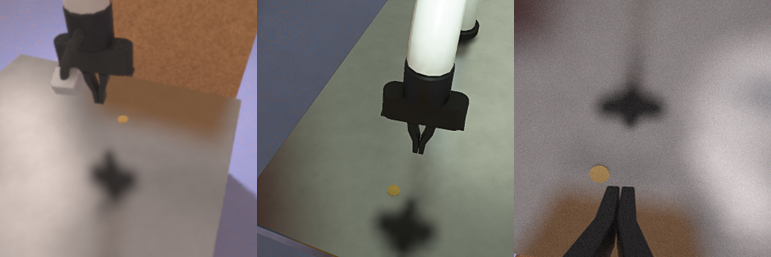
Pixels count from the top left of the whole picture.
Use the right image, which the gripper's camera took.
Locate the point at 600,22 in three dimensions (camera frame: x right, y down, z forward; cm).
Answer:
(-3.6, -9.4, 16.2)

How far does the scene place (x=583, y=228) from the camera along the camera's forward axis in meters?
0.24

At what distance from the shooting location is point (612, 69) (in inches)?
6.93

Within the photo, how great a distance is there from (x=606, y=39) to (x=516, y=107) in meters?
0.12

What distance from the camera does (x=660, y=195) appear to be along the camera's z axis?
228mm

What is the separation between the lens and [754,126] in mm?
199

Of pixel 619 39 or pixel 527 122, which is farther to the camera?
pixel 527 122

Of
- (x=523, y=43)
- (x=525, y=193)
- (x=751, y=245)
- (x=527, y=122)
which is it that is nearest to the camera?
(x=523, y=43)

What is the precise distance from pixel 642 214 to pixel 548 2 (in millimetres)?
247

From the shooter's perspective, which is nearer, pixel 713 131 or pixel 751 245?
pixel 713 131

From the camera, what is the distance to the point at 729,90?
0.18 metres

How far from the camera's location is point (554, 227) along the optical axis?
24.2 centimetres

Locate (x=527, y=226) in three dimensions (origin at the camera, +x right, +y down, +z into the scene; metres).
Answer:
(-0.152, 0.130, 0.241)

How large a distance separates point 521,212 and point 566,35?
0.720 ft

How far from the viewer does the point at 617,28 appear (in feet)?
0.54

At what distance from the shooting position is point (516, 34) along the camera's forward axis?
6.44 inches

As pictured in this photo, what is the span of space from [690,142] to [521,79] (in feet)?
0.60
